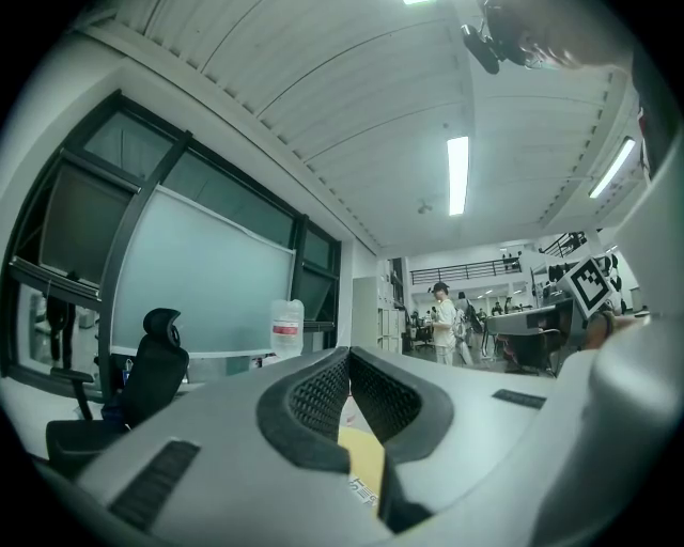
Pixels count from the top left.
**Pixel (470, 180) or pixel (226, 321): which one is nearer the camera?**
It looks like pixel (226, 321) is nearer.

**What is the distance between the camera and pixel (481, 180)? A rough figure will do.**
Around 1.6m.

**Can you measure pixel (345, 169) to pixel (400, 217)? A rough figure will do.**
approx 1.3m

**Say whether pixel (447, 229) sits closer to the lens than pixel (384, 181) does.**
no

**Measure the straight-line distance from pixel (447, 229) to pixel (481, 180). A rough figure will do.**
It comes to 1.3m.

